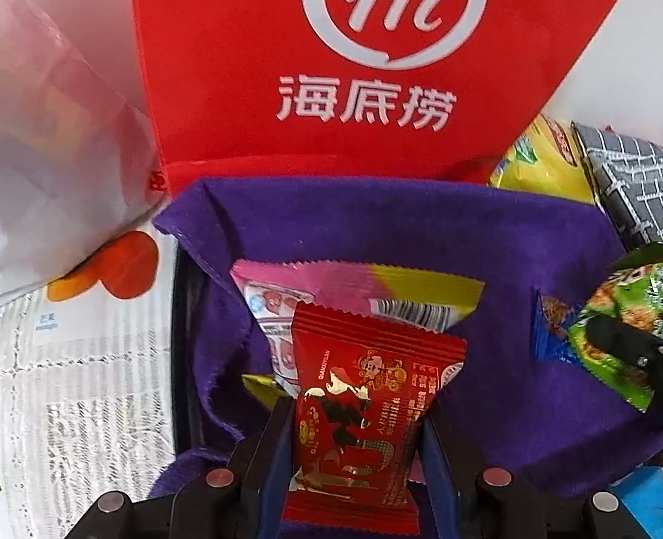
please estimate depth for the spot at pixel (293, 217)
Round it. -> 0.23 metres
please estimate depth for the spot at pixel (149, 458)
Round it. -> 0.15 metres
please estimate depth for the spot at pixel (542, 402)
Round it. -> 0.19 metres
please estimate depth for the spot at pixel (440, 66)
Round it. -> 0.16 metres
please estimate depth for the spot at pixel (135, 260)
Round it. -> 0.21 metres
please estimate depth for the spot at pixel (483, 300)
Round it. -> 0.23 metres
please estimate depth for the spot at pixel (197, 388)
Round it. -> 0.15 metres
